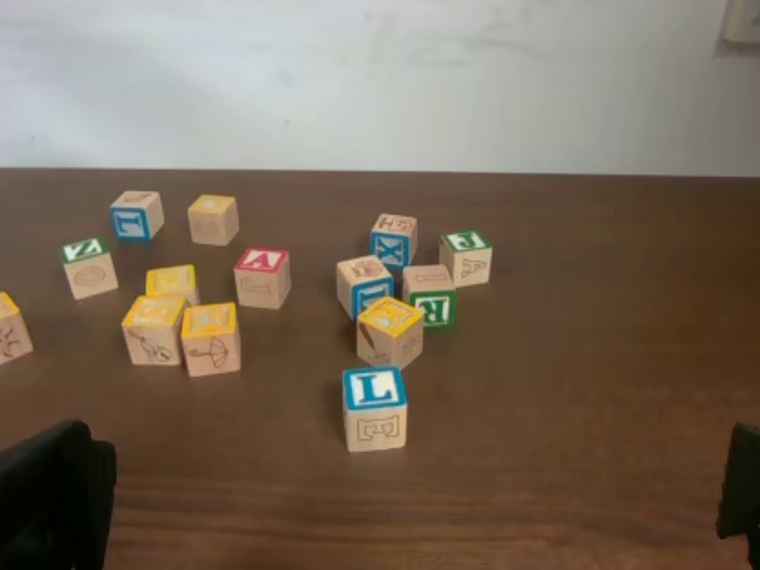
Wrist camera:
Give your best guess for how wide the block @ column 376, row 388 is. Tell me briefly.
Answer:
The block @ column 376, row 388 measures 0.031 metres across.
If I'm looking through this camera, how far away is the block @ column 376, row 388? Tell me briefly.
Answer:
Seen from the camera, the block @ column 376, row 388 lies at a depth of 0.303 metres.
